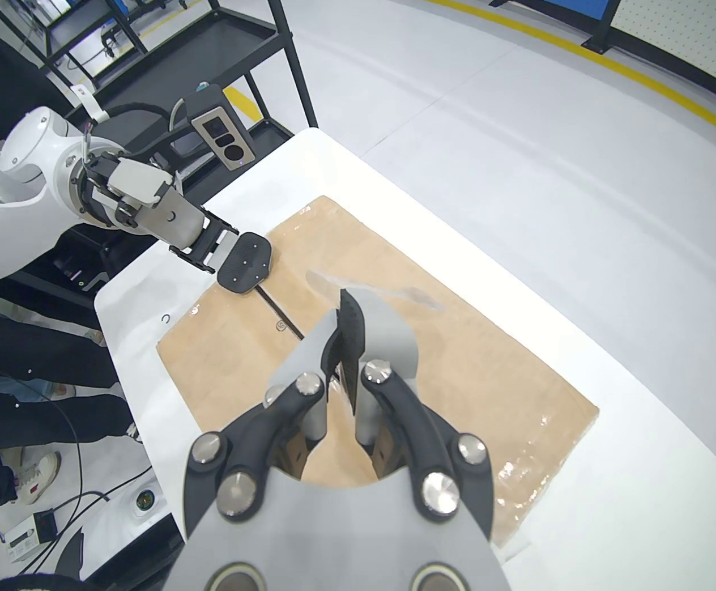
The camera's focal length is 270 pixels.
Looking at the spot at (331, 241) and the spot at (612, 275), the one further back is the spot at (612, 275).
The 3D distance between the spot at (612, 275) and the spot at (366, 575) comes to 1337 mm.
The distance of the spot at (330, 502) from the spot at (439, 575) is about 24 mm.
